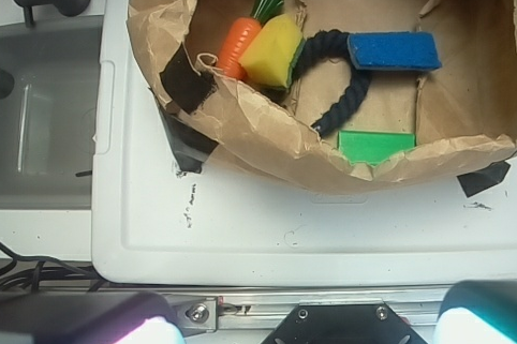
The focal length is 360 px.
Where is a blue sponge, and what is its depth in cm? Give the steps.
Location: (384, 50)
Edge pixels: (394, 32), (394, 70)
Size in pixels = 70 − 32 = 38 px
True size ≈ 3.0 cm
Depth = focal length × true size / size in pixels = 360 × 3.0 / 38 = 28.4 cm
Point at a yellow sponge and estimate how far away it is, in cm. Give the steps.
Location: (267, 59)
Edge pixels: (252, 43), (296, 56)
Size in pixels = √((296 − 252)² + (56 − 43)²) = 46 px
True size ≈ 3.4 cm
Depth = focal length × true size / size in pixels = 360 × 3.4 / 46 = 26.6 cm
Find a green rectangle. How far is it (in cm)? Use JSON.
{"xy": [372, 148], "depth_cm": 28.1}
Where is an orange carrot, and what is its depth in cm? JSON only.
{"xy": [244, 30], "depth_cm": 27.5}
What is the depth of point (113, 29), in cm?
30.3
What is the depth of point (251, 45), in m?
0.266
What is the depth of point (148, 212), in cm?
28.9
